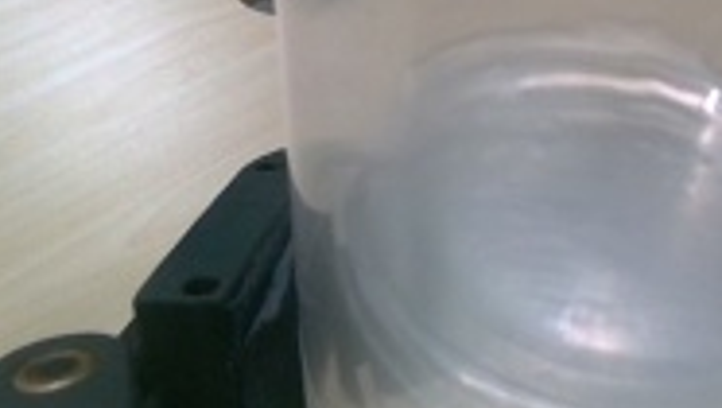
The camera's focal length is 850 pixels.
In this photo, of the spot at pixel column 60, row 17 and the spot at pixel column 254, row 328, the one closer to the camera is the spot at pixel column 254, row 328.
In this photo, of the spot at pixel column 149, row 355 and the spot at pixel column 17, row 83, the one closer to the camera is the spot at pixel column 149, row 355.
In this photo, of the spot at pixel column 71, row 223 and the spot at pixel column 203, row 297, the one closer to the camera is the spot at pixel column 203, row 297.
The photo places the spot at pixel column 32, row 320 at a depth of 29 centimeters.
